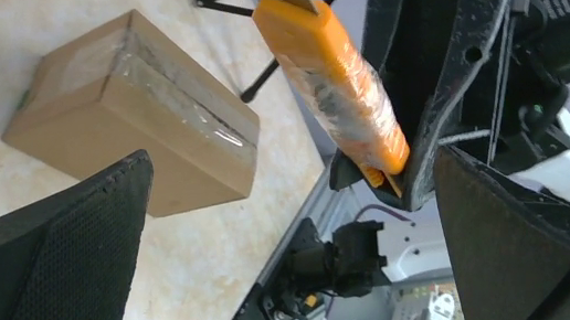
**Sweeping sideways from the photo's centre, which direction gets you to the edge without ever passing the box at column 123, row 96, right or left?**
right

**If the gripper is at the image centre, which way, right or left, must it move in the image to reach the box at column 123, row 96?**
left

